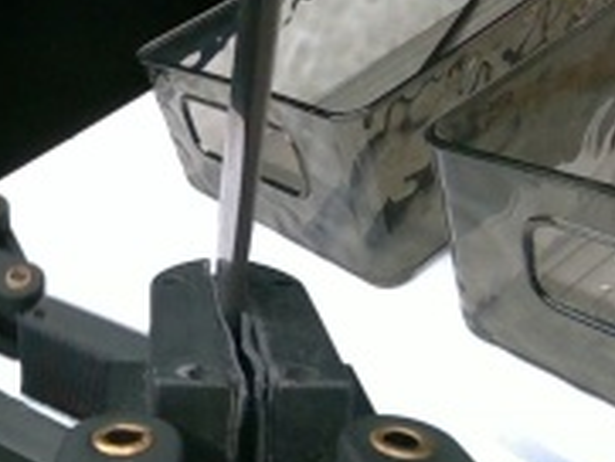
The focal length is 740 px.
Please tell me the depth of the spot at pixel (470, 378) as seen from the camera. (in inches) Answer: 9.8 inches
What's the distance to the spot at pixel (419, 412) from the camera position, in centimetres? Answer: 24.2 centimetres
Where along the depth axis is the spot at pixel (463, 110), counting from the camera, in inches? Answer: 9.2 inches
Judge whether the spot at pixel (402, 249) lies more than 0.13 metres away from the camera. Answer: yep
